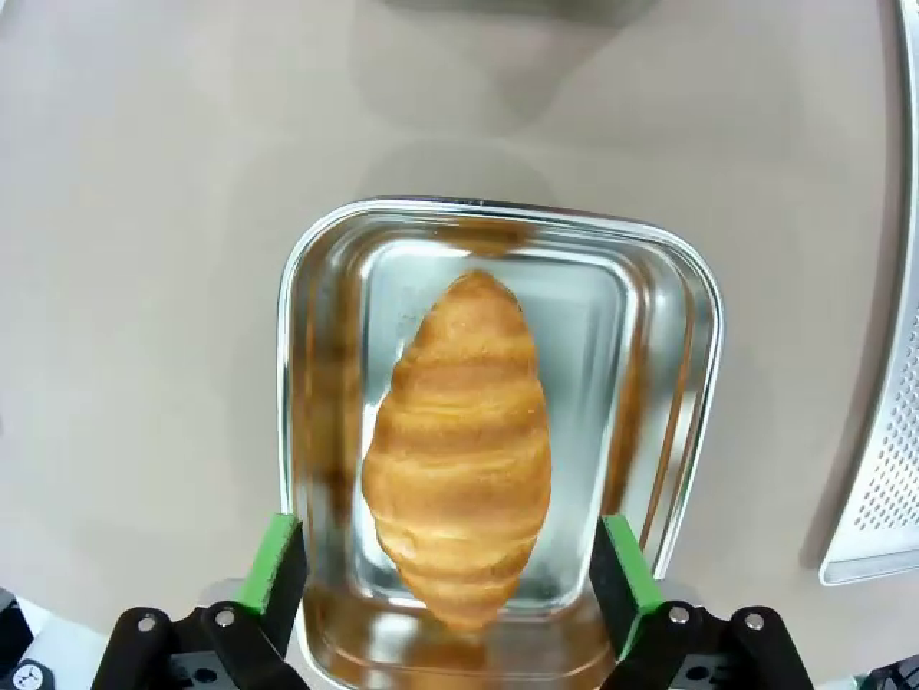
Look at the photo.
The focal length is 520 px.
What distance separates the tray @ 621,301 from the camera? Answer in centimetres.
roughly 18.2 centimetres
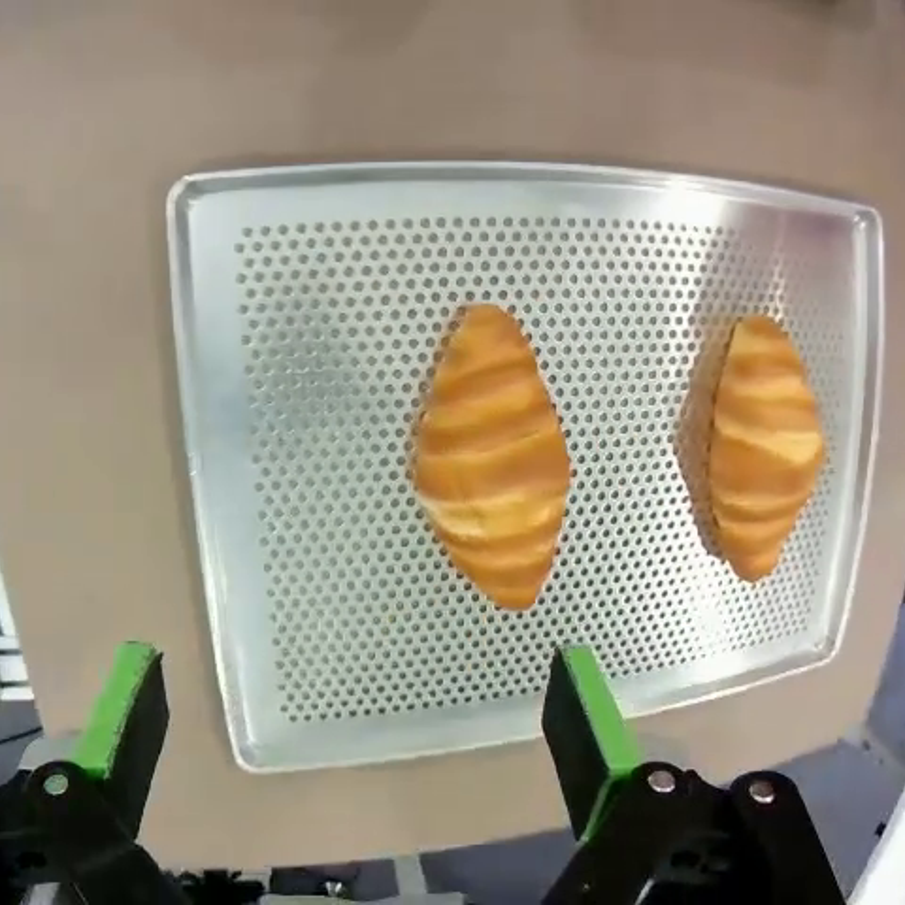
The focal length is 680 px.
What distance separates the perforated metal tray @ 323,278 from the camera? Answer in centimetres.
roughly 30.4 centimetres
